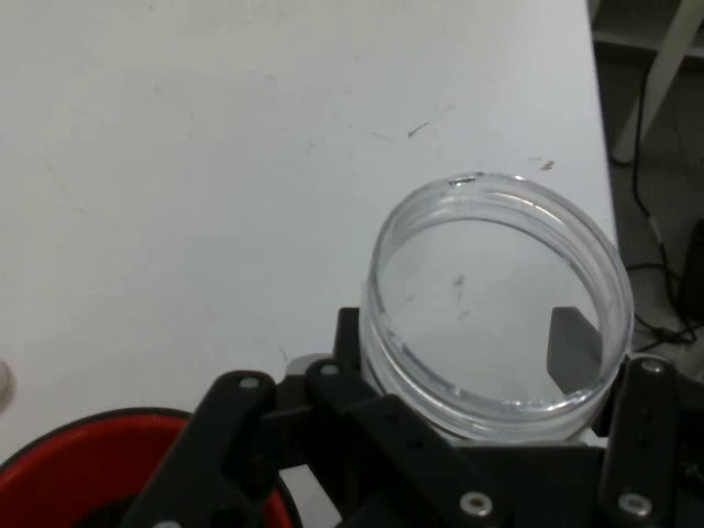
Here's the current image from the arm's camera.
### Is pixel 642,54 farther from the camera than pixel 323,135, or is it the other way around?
pixel 642,54

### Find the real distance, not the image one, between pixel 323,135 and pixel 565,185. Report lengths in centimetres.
17.8 centimeters

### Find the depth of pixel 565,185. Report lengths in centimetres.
47.4 centimeters

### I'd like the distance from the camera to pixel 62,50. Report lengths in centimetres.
53.7 centimeters

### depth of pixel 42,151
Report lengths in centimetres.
47.5 centimeters

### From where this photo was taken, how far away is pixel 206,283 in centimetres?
41.7 centimeters

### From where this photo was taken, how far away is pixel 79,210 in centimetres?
44.6 centimeters

